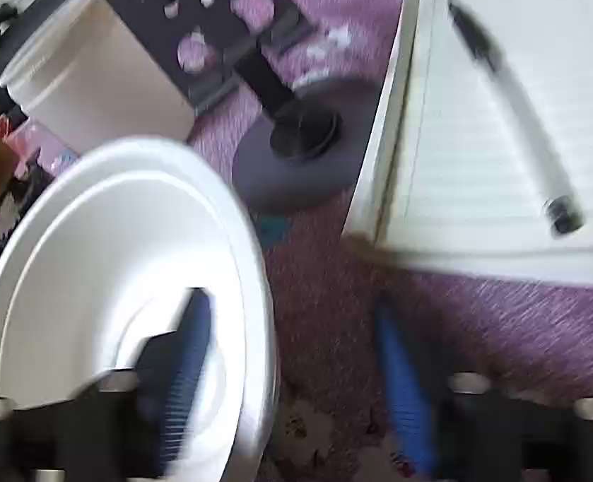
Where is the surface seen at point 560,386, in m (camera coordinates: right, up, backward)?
(0.072, -0.042, -0.098)

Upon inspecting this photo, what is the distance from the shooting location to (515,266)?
115 mm

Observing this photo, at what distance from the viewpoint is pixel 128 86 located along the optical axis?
0.213 metres

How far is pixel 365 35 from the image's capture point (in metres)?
0.210

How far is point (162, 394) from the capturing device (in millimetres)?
80

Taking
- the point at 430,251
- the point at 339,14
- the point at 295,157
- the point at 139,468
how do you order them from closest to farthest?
the point at 139,468 < the point at 430,251 < the point at 295,157 < the point at 339,14

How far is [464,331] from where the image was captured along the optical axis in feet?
0.394

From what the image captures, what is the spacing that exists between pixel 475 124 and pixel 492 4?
74 mm

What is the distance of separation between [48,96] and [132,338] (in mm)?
131

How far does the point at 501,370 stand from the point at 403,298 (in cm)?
4.0

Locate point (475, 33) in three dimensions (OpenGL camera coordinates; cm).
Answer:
(7.6, 8.5, -15.6)

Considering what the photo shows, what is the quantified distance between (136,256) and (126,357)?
0.149 feet

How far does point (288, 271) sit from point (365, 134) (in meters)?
0.068

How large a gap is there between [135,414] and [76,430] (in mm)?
13

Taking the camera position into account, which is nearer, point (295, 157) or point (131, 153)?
point (131, 153)

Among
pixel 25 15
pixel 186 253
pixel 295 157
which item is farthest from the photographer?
pixel 25 15

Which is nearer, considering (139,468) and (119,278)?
(139,468)

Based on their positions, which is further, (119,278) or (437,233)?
(119,278)

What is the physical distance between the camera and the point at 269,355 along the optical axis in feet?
0.296

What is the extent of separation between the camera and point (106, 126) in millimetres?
217

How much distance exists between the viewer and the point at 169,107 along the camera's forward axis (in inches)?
9.31

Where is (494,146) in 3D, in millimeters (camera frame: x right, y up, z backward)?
(67, 30, -133)

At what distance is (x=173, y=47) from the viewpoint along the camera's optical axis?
0.487 feet
